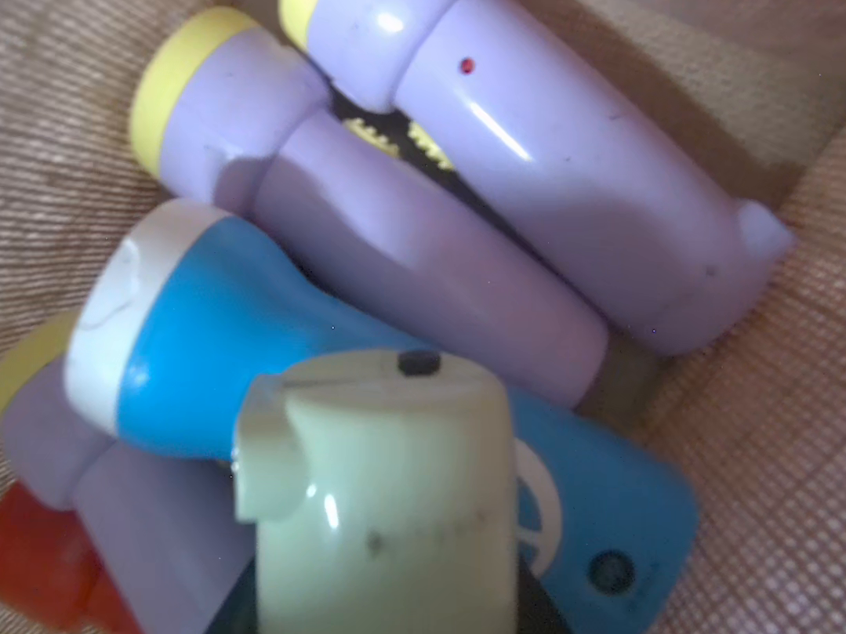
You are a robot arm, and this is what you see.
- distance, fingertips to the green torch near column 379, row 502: 0.04 m.
